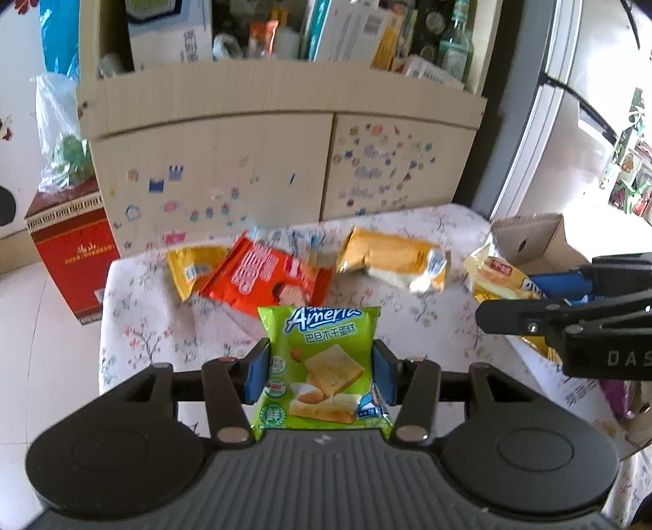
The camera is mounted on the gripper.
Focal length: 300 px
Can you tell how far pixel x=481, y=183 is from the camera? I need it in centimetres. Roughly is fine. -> 52 centimetres
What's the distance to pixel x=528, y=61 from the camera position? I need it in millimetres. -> 328 millimetres
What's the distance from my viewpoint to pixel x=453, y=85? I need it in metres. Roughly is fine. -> 0.35 metres
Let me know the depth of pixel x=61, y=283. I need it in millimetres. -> 433 millimetres
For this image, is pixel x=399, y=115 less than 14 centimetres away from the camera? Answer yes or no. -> no
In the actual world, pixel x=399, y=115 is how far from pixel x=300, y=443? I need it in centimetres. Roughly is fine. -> 38 centimetres
